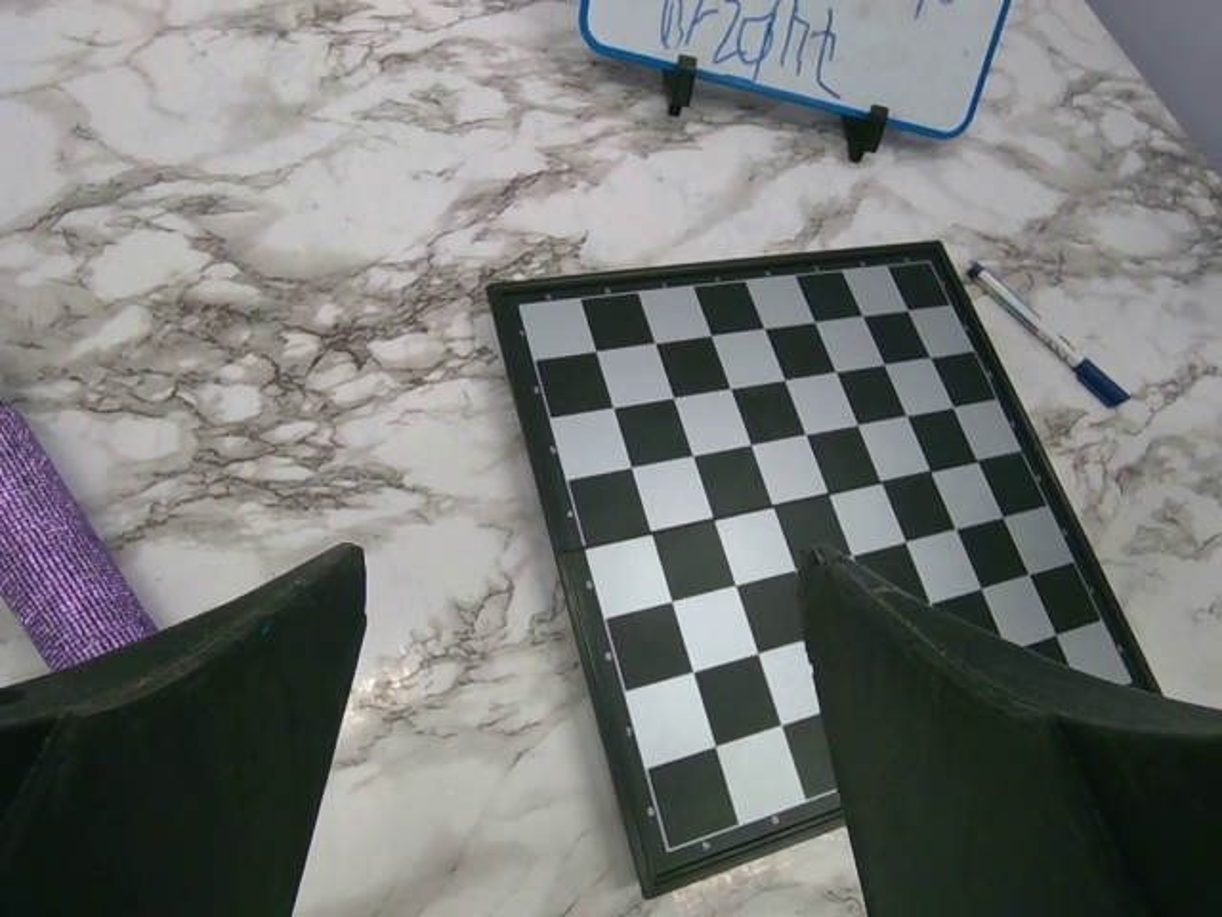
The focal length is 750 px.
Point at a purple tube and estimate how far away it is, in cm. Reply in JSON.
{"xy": [65, 591], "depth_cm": 30.1}
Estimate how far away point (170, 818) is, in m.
0.082
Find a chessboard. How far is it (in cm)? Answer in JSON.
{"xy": [732, 415], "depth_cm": 42.1}
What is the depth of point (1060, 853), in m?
0.064
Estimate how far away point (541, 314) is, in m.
0.419
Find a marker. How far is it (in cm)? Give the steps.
Location: (1093, 377)
Edges: (970, 267), (1119, 401)
Span in the image = sqrt((1119 - 970)^2 + (401 - 267)^2) = 200 px
Physical span ≈ 13.8 cm
Depth = focal length * physical span / span in the image = 750 * 13.8 / 200 = 51.8 cm
